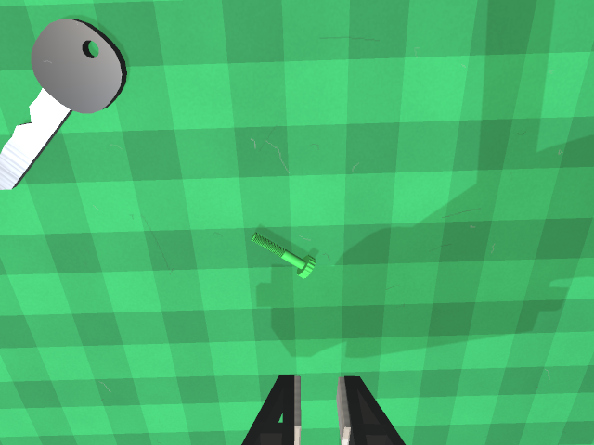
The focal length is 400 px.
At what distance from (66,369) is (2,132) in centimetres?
8.7

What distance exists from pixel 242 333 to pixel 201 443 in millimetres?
62

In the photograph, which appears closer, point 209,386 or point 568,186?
point 568,186

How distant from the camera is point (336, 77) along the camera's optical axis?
0.103m

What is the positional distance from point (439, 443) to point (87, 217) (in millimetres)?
160

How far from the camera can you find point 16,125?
107 mm

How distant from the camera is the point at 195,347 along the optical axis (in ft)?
0.466

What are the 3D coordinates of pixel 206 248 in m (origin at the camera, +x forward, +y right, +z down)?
(0.124, -0.028, 0.008)

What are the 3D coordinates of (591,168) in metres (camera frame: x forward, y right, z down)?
(0.114, 0.084, -0.015)

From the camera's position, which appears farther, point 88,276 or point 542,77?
point 88,276

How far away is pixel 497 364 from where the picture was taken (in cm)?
14.7

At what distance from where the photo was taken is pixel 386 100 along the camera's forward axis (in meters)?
0.105

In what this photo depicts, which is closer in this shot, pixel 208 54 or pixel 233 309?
pixel 208 54

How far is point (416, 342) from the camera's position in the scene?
142mm

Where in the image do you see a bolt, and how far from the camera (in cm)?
(286, 254), 12.0 cm

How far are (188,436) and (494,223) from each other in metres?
0.142

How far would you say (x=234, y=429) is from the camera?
16.1cm

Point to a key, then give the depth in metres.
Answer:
(62, 90), 0.100 metres

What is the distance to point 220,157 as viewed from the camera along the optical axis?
112 millimetres
